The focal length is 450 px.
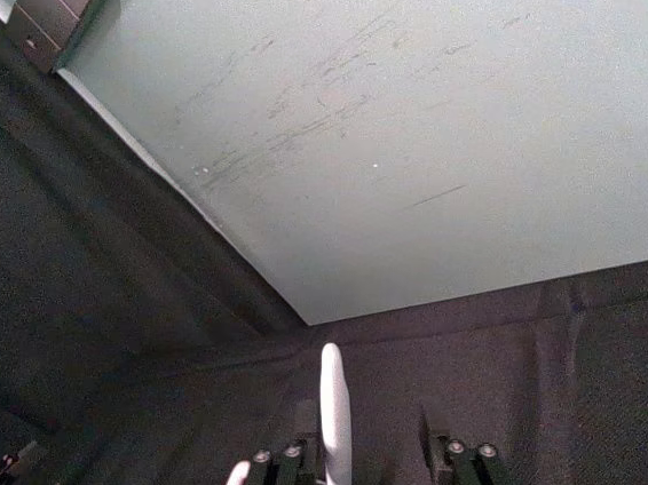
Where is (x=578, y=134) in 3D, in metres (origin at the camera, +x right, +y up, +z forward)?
(0.332, 0.141, 0.574)

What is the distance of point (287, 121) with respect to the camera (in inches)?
29.13

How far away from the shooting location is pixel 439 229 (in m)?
0.766

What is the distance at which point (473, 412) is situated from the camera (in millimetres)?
315

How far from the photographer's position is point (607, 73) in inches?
20.39

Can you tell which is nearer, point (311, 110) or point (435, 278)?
point (311, 110)

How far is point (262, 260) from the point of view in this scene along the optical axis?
101.5cm

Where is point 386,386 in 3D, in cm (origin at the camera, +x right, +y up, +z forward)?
(5.4, -12.4, 38.6)

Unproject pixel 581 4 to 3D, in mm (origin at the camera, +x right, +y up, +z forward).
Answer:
(282, 262, 485)

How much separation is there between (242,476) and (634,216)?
619 millimetres

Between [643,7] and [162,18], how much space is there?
0.639 m

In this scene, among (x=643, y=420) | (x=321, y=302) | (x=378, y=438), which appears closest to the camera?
(x=643, y=420)

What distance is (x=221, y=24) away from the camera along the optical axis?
669 mm

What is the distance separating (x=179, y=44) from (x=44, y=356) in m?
0.624

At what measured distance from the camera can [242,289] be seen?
1.005 metres

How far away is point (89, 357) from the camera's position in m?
0.908

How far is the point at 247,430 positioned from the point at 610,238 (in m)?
0.577

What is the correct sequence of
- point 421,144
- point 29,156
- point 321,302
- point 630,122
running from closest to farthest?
point 630,122, point 421,144, point 29,156, point 321,302

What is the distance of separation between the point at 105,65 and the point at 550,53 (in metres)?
0.719

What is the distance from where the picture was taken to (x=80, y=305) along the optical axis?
2.941 feet

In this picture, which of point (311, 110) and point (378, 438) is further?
point (311, 110)

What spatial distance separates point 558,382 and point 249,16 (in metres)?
0.604

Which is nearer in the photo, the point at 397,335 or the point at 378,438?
the point at 378,438
